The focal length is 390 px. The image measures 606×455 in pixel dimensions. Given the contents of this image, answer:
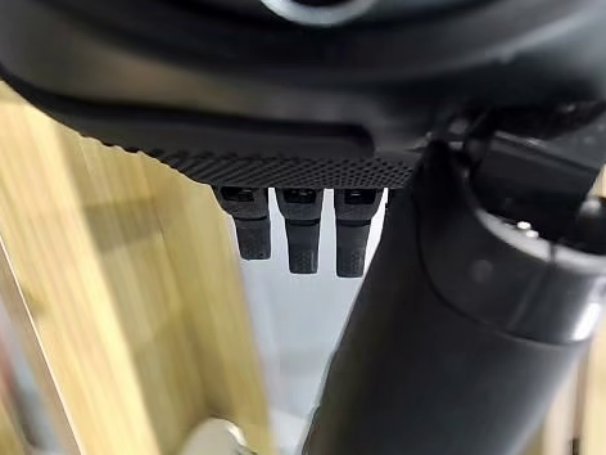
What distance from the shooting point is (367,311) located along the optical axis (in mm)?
66

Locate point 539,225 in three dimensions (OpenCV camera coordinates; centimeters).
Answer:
(3.4, 0.0, 5.3)

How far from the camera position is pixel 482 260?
0.162ft

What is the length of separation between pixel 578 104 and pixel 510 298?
0.089ft

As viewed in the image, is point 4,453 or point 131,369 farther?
point 4,453

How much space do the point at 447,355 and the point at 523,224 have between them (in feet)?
0.07

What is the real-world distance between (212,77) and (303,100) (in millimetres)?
11

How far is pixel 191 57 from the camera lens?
48 millimetres

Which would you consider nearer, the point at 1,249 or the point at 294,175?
the point at 294,175

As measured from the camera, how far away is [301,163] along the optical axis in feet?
0.27

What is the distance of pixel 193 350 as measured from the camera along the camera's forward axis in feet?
1.82

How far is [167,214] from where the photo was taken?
0.53 metres

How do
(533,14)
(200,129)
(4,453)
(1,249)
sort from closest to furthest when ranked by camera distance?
(533,14) → (200,129) → (1,249) → (4,453)

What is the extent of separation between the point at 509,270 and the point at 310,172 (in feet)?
0.16

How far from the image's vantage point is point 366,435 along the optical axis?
67 mm

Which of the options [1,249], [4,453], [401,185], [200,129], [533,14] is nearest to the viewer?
[533,14]

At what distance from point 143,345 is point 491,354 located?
45.7 cm

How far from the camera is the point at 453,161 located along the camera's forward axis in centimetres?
5.5

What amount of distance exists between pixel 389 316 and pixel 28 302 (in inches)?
12.00

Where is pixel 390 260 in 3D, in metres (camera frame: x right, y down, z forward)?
(0.014, 0.005, 0.062)

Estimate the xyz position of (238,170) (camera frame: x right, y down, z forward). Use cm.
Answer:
(-1.4, -1.2, 8.6)

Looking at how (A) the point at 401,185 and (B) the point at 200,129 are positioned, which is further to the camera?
(A) the point at 401,185

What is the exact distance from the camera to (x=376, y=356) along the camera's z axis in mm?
63
